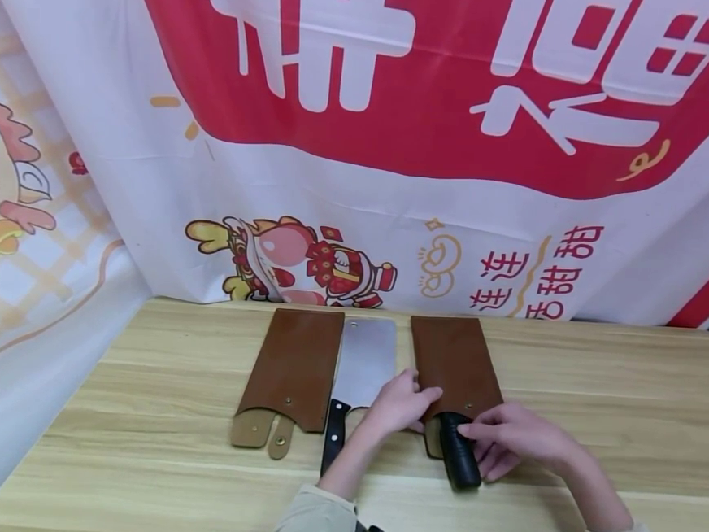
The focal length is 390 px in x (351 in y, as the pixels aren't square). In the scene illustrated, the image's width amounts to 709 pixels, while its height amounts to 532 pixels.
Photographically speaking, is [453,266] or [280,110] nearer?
[280,110]

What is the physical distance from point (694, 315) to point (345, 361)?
61.5cm

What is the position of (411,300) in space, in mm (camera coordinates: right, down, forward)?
(99, 65, 661)

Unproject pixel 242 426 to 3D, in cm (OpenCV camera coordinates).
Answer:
(-14.5, 23.4, 51.9)

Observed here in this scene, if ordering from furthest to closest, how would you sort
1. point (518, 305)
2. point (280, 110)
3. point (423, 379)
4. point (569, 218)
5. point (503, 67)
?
point (518, 305) > point (423, 379) > point (569, 218) > point (280, 110) > point (503, 67)

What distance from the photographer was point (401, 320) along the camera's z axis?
669 mm

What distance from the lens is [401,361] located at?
601 mm

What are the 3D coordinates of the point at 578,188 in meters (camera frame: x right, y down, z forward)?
(0.293, -0.113, 0.492)

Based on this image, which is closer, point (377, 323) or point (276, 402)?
point (276, 402)

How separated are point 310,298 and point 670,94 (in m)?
0.58

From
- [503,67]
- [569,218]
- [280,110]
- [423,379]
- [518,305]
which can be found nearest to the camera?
[503,67]

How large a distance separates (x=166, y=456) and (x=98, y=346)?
23.2cm

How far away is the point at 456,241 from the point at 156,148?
0.43 m

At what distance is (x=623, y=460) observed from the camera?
473 millimetres

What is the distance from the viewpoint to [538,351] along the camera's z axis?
604 millimetres

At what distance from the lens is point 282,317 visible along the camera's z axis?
0.74 meters

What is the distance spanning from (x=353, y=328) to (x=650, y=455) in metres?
0.46

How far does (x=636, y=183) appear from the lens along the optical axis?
1.582 feet

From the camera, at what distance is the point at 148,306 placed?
2.335 feet

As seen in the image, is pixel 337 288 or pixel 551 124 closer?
pixel 551 124

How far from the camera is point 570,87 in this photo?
0.40 meters

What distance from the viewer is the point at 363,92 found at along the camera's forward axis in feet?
1.41

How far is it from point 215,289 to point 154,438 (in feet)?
0.91
